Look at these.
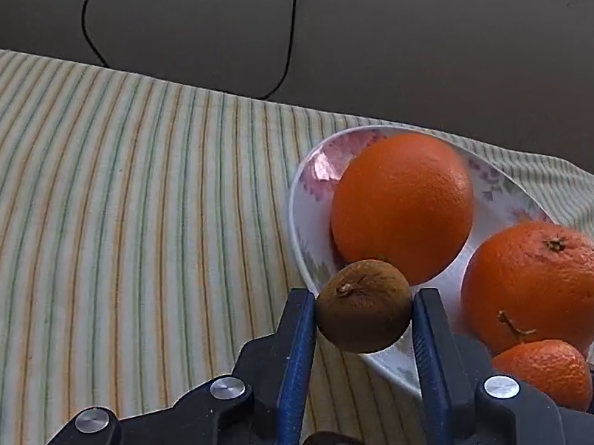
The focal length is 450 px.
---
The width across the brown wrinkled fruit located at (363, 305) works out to 26mm.
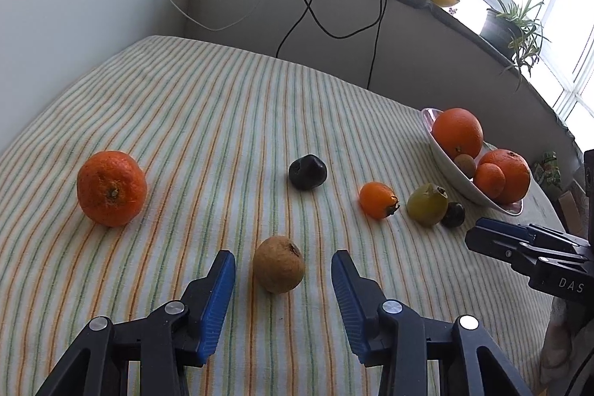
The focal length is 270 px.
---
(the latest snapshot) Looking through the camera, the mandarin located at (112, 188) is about 106mm away.
